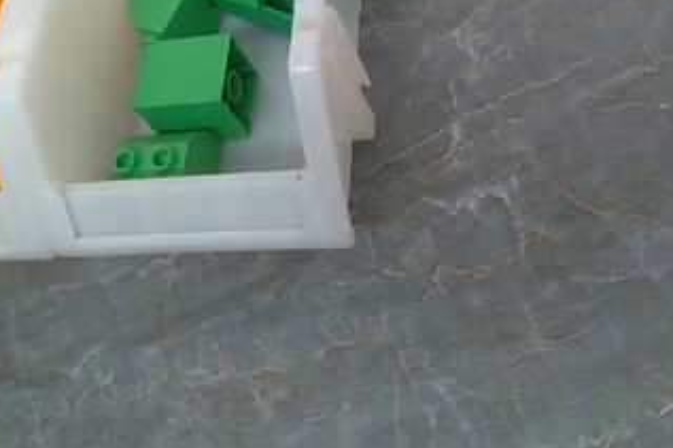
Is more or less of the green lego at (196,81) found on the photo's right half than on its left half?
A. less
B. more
A
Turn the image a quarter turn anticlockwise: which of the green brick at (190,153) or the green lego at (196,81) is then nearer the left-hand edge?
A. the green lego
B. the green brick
A
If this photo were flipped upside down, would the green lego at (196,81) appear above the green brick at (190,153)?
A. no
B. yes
A
